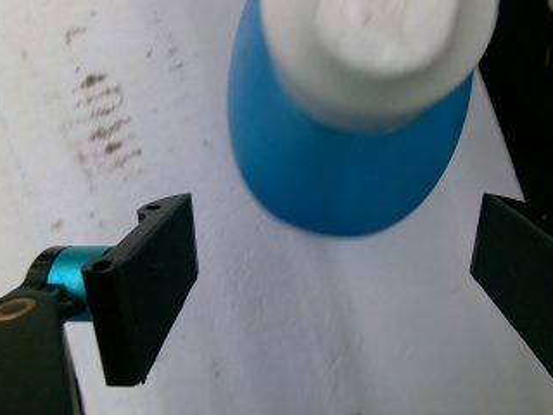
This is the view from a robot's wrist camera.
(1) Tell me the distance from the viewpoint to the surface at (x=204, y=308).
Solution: 239 mm
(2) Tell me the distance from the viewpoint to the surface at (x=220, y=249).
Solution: 240 mm
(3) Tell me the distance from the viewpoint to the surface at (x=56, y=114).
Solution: 248 mm
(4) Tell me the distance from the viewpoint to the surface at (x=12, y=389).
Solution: 50 mm
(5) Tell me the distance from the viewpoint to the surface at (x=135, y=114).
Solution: 245 mm
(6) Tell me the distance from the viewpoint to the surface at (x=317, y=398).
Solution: 233 mm
